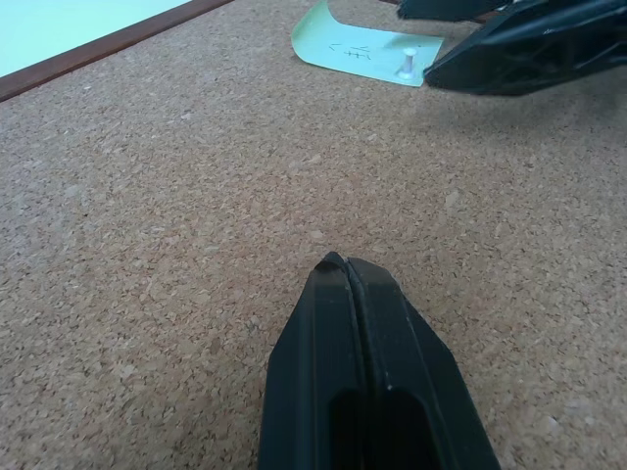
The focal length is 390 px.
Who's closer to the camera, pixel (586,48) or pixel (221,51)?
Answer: Pixel (586,48)
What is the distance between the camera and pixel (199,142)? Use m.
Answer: 0.147 m
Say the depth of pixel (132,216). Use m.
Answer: 0.123 m
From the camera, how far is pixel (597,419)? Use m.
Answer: 0.083 m
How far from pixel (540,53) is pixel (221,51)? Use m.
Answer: 0.145 m
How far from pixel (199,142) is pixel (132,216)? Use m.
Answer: 0.041 m
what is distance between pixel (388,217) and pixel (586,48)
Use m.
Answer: 0.093 m
